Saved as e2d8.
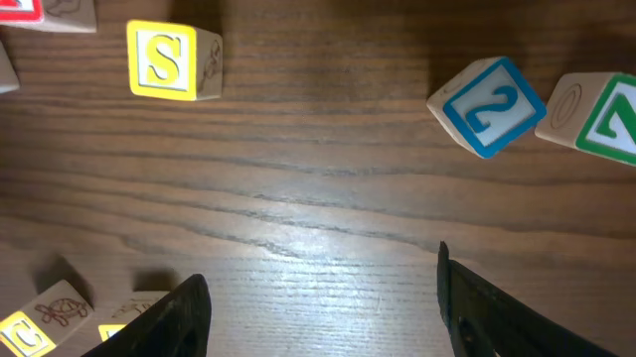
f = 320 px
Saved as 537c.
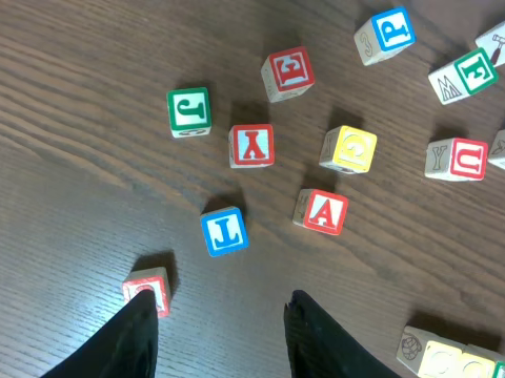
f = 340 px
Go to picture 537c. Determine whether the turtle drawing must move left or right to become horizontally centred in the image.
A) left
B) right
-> A
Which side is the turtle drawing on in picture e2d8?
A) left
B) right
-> A
